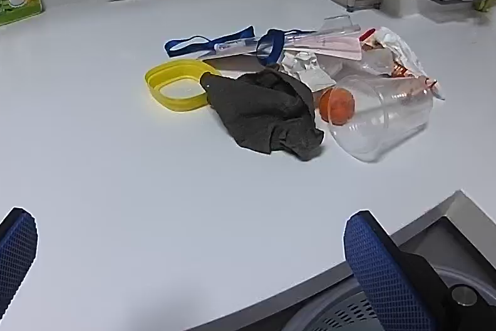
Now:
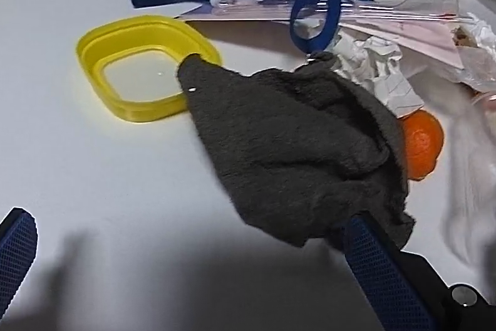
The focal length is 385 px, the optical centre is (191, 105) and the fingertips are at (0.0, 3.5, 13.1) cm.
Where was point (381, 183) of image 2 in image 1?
[305, 118]
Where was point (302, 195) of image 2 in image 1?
[264, 128]
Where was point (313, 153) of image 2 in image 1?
[265, 106]
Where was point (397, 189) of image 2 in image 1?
[310, 118]
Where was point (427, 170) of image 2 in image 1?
[345, 118]
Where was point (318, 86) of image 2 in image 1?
[266, 77]
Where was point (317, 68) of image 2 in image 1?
[266, 70]
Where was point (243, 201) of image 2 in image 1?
[238, 136]
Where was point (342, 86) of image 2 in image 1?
[277, 75]
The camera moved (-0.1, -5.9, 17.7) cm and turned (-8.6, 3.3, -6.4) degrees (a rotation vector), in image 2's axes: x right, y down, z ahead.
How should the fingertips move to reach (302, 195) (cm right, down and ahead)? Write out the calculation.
Same point in image 1: (264, 128)
Lens distortion: small
With the camera's turn undone = (264, 128) rotated by (8.6, -3.3, 6.4) degrees = (242, 77)
Parallax in y = 77 - 195 = -118 px
Pixels from centre = 77 - 105 = -28 px
Depth = (focal length * move down - pixels from centre * move ahead) / parallax = (385 * (-5.9) - (-28) * 17.7) / (-118) = (-2271.5 - (-495.6)) / (-118) = -1775.9 / (-118) = 15.1 cm
Right of the camera ~ 4.6 cm
Down from the camera ~ 3.7 cm
Offset = (right, down, depth) - fingertips = (4.6, 3.7, 15.1) - (0.0, 3.5, 13.1) = (4.6, 0.2, 2.0) cm
Between the fingers? no
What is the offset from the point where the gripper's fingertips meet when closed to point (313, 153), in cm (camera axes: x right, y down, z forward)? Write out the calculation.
Same point in image 1: (265, 106)
Lens distortion: small
With the camera's turn undone = (265, 106) rotated by (8.6, -3.3, 6.4) degrees = (245, 55)
Parallax in y = 55 - 153 = -98 px
Pixels from centre = 55 - 105 = -50 px
Depth = (focal length * move down - pixels from centre * move ahead) / parallax = (385 * (-5.9) - (-50) * 17.7) / (-98) = (-2271.5 - (-885)) / (-98) = -1386.5 / (-98) = 14.1 cm
Right of the camera ~ 4.7 cm
Down from the camera ~ 1.9 cm
Offset = (right, down, depth) - fingertips = (4.7, 1.9, 14.1) - (0.0, 3.5, 13.1) = (4.7, -1.6, 1.0) cm
Between the fingers? maybe
